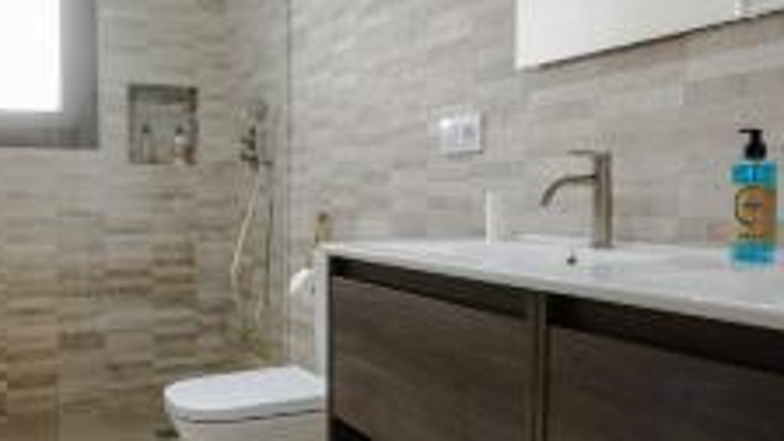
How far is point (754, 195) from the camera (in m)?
1.209
